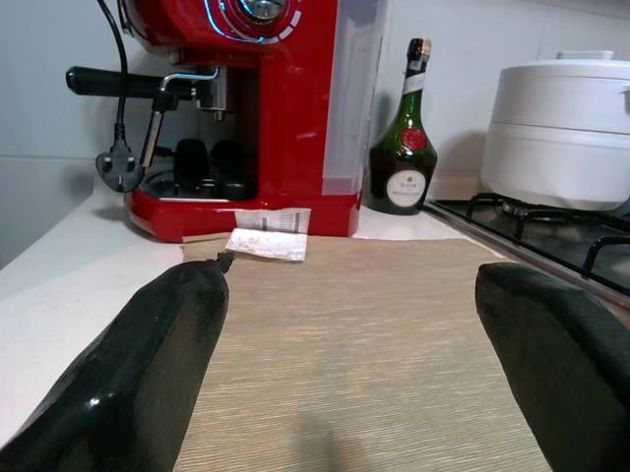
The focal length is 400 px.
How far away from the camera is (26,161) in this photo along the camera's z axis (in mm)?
528

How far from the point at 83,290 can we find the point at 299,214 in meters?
0.20

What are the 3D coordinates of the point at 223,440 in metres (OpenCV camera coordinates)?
(-0.039, 0.086, 0.166)

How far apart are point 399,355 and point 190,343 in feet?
0.60

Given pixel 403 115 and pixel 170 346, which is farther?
pixel 403 115

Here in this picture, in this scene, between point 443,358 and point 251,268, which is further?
point 251,268

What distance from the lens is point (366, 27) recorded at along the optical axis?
384 millimetres

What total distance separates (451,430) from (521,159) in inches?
16.49

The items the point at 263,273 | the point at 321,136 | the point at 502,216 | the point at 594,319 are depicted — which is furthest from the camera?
the point at 502,216

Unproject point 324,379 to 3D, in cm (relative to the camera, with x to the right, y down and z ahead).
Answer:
(0.4, 7.6, 21.0)

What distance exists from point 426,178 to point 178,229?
13.75 inches

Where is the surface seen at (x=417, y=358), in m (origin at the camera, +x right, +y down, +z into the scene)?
(0.060, 0.073, 0.235)

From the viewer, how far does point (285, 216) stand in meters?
0.40

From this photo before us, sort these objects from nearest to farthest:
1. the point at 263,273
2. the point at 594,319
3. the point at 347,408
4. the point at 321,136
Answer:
the point at 594,319 < the point at 347,408 < the point at 263,273 < the point at 321,136

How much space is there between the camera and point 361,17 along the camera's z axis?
1.238 feet

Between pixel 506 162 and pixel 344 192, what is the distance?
0.24m

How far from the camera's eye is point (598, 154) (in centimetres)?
46.0

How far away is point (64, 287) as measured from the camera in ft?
0.93

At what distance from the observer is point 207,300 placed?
0.09 m

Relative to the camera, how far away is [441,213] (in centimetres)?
57.2

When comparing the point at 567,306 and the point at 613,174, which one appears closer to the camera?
the point at 567,306

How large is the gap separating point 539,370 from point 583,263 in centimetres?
38.8

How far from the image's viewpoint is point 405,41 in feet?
2.02
